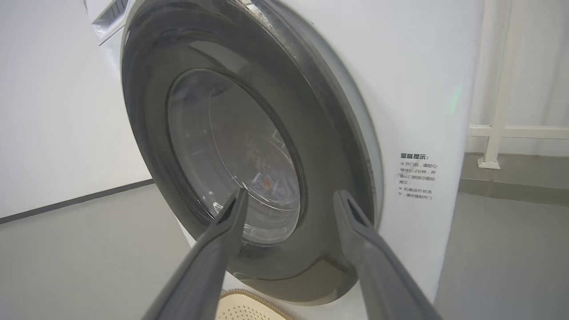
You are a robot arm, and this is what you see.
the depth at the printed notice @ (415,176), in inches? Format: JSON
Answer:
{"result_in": 7.6}
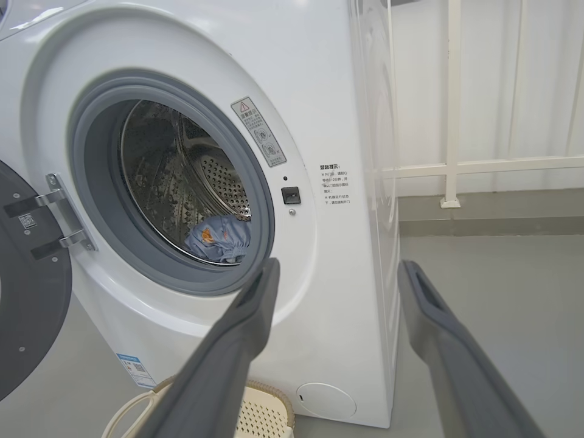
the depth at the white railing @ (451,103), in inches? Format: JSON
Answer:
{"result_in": 35.4}
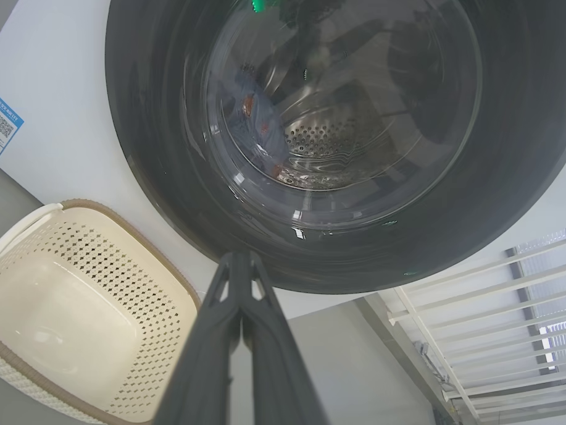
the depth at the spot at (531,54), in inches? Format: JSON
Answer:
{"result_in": 10.4}
